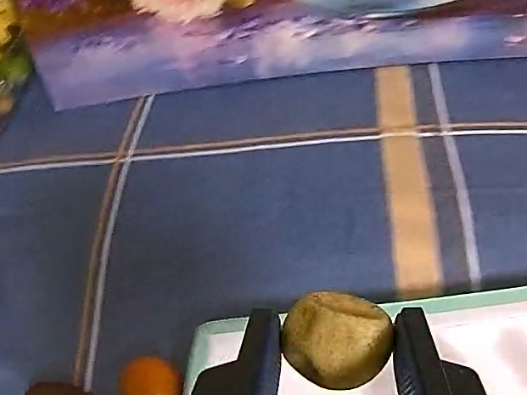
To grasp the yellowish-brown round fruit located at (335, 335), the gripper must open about 2.5 centimetres.
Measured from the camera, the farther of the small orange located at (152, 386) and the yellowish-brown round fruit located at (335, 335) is the small orange.
